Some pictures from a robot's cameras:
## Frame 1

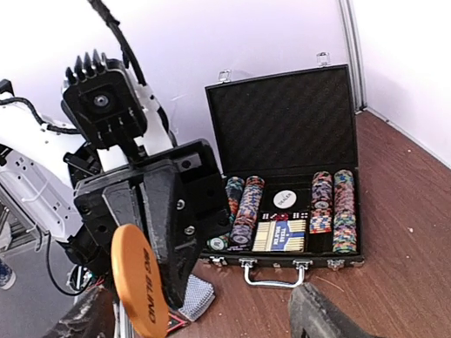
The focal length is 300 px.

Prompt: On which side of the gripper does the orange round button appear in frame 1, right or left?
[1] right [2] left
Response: 2

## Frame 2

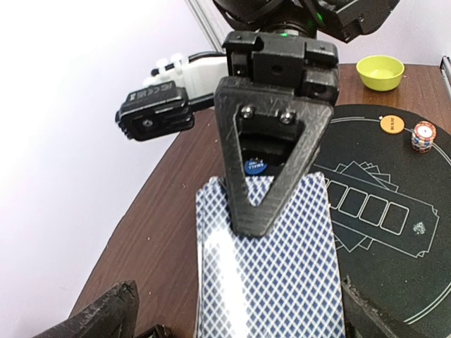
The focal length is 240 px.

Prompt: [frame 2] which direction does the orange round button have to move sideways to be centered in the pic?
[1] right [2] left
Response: 2

